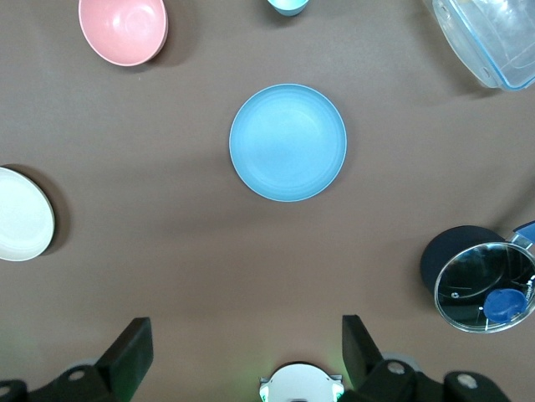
Q: In the tool frame, what's the up-or-down component of the offset to the blue plate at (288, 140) from the tool axis? A rough figure will do.
A: Up: 12 centimeters.
Q: You're trying to reach the blue plate. Move left or right?
A: Right.
Q: How far forward along the gripper's pointing direction does the blue plate sit relative to the gripper's fingertips? A rough figure will do.
A: Approx. 41 centimeters.
